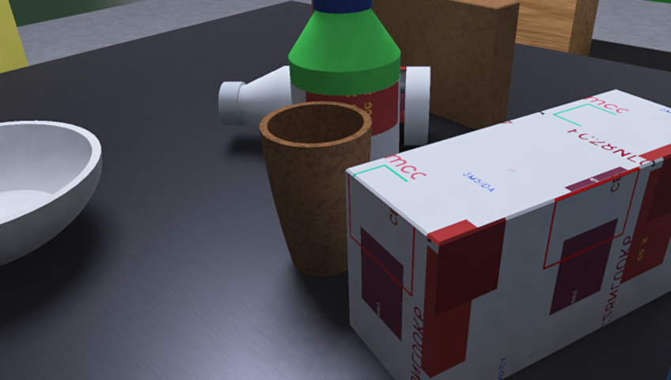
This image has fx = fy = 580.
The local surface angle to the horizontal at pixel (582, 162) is 0 degrees.
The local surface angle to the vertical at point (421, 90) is 45 degrees.
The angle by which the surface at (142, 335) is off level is 0 degrees.
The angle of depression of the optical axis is 30 degrees.
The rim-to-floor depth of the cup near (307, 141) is 7.0 centimeters.
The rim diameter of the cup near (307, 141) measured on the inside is 4.3 centimeters.
